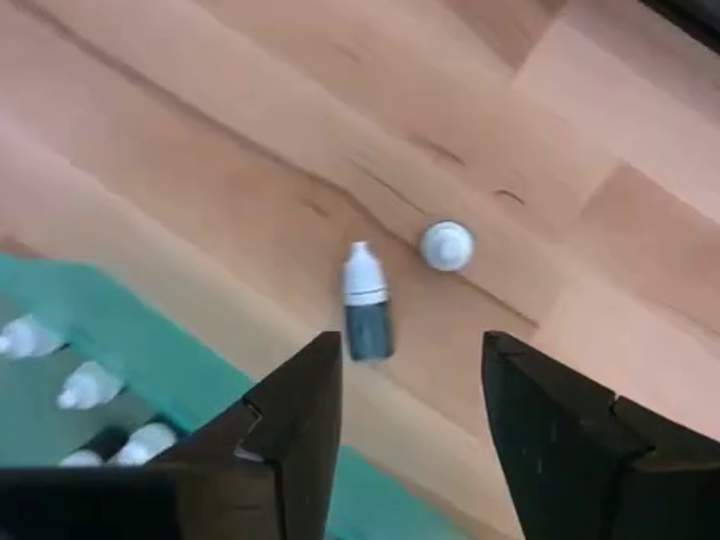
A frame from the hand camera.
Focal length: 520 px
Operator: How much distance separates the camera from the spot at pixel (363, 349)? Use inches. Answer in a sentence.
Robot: From where the picture was taken, the spot at pixel (363, 349) is about 8.2 inches away.
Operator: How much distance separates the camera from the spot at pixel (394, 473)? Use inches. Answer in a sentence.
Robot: From where the picture was taken, the spot at pixel (394, 473) is about 9.1 inches away.
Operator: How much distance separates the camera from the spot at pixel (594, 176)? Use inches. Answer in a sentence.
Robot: From where the picture was taken, the spot at pixel (594, 176) is about 8.2 inches away.
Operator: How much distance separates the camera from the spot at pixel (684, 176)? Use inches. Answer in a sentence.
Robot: From where the picture was taken, the spot at pixel (684, 176) is about 8.0 inches away.
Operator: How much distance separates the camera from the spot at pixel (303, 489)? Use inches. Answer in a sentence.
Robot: From where the picture was taken, the spot at pixel (303, 489) is about 2.6 inches away.
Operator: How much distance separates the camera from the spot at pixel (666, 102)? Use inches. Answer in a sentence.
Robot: From where the picture was taken, the spot at pixel (666, 102) is about 7.9 inches away.
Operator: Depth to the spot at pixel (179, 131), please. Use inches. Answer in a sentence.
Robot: The camera is separated from the spot at pixel (179, 131) by 8.9 inches.
